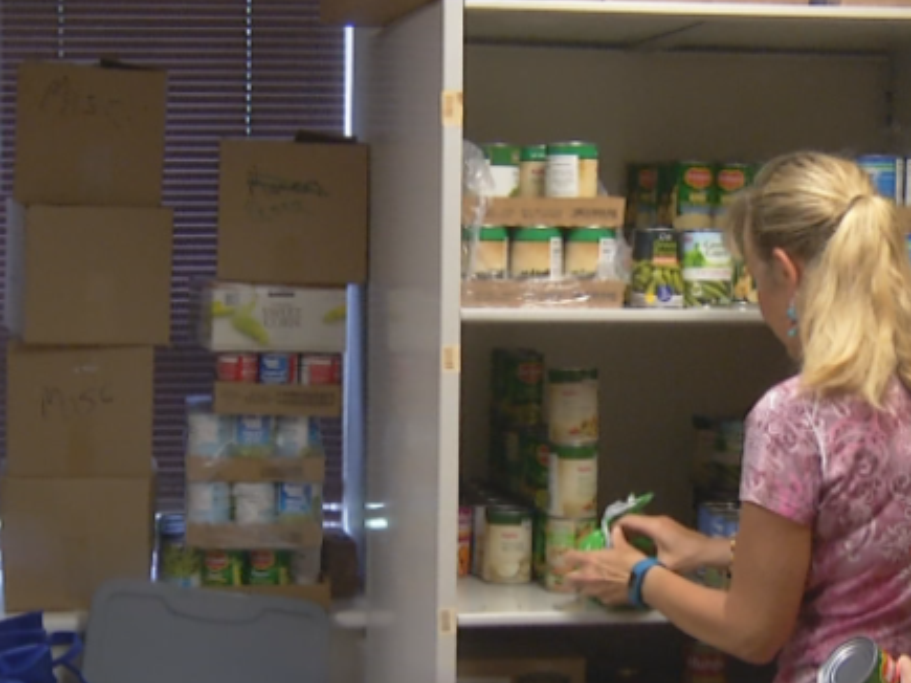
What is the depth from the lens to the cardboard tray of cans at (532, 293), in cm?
252.3
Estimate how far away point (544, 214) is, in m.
2.527
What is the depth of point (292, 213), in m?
2.887
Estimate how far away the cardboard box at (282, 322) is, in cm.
289.8
